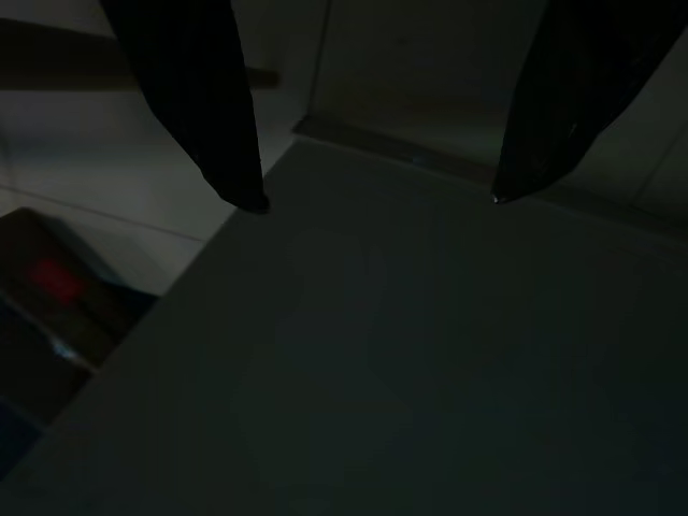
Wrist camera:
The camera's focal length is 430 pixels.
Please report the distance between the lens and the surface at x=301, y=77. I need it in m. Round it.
0.68 m
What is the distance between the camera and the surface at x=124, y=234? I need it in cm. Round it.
89 cm
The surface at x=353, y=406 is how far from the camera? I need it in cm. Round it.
25 cm
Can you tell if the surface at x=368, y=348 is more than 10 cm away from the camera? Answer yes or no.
Yes
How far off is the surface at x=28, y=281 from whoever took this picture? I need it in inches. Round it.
32 in
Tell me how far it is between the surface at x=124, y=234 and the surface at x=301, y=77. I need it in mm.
515 mm
